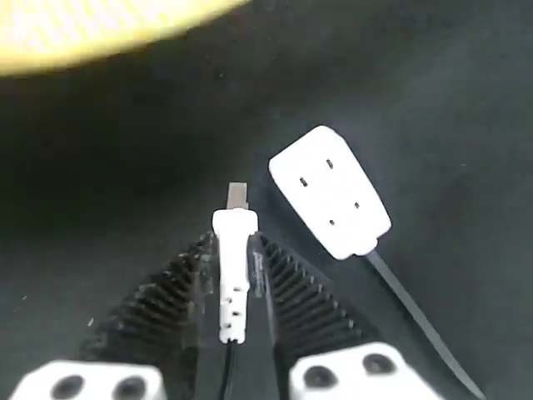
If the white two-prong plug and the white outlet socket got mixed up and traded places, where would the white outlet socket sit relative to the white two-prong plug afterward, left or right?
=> Left.
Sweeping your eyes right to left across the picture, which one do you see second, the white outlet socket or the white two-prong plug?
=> The white two-prong plug.
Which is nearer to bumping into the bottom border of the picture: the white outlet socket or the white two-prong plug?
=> The white two-prong plug.
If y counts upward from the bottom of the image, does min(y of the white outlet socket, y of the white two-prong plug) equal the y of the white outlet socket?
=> No.
